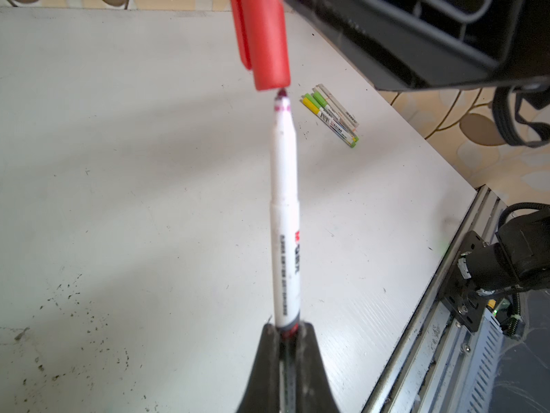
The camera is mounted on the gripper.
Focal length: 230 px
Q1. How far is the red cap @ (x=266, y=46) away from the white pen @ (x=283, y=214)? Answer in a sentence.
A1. The vector from the red cap @ (x=266, y=46) to the white pen @ (x=283, y=214) has a length of 48 mm.

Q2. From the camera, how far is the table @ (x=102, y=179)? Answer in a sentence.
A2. The estimated depth of the table @ (x=102, y=179) from the camera is 286 mm.

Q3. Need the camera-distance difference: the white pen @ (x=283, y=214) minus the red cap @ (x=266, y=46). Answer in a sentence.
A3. The difference in camera distance, the white pen @ (x=283, y=214) minus the red cap @ (x=266, y=46), is 21 mm.

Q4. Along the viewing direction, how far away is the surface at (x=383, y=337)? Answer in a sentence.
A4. The camera depth at the surface at (x=383, y=337) is 294 mm.

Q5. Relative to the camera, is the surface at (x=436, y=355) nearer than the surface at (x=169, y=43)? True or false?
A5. true

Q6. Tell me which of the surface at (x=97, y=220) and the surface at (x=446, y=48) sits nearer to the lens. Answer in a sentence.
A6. From the camera's viewpoint, the closer of the surface at (x=97, y=220) and the surface at (x=446, y=48) is the surface at (x=446, y=48).

